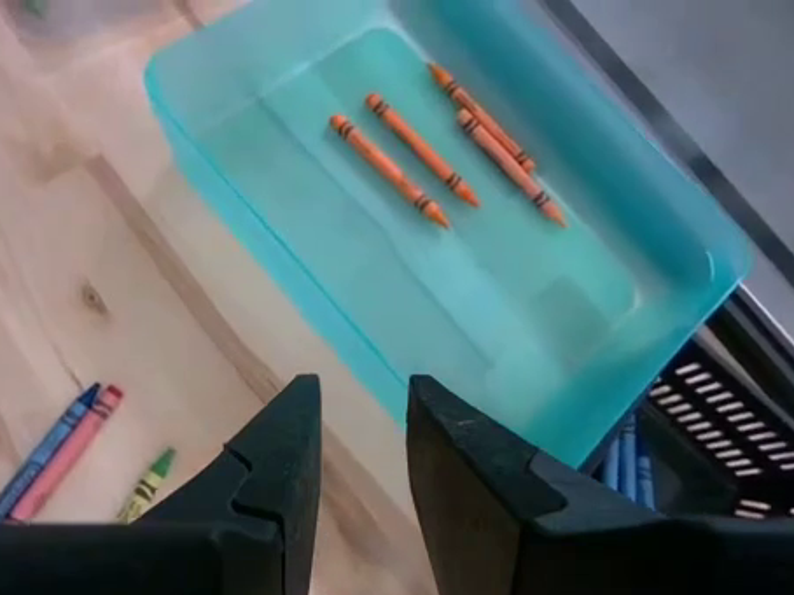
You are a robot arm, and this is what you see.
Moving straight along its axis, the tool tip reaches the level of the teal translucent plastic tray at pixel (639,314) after 21 cm.
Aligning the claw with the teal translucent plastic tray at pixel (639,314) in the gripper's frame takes 17 cm to the right and 6 cm down.
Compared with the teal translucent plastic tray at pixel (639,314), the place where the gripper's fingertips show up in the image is lower.
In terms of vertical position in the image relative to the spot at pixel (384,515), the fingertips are further up.
